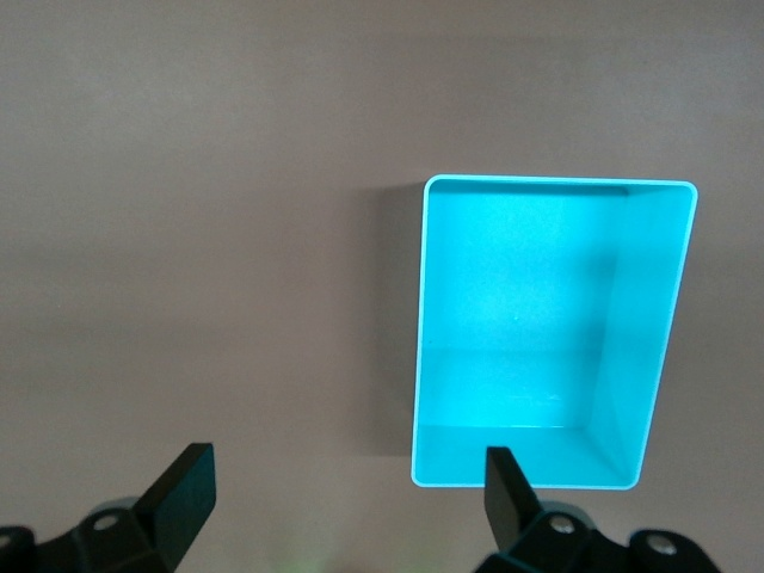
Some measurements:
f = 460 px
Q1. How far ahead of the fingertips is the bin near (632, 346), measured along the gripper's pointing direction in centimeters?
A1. 32 centimeters ahead.

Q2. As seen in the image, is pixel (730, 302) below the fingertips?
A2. No.

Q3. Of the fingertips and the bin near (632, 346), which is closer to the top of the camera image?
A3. The bin near (632, 346) is nearer the top of the camera image than the fingertips.

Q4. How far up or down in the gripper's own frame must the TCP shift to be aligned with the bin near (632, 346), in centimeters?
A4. Move 4 centimeters down.

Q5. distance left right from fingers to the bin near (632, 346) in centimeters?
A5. Something like 27 centimeters right.

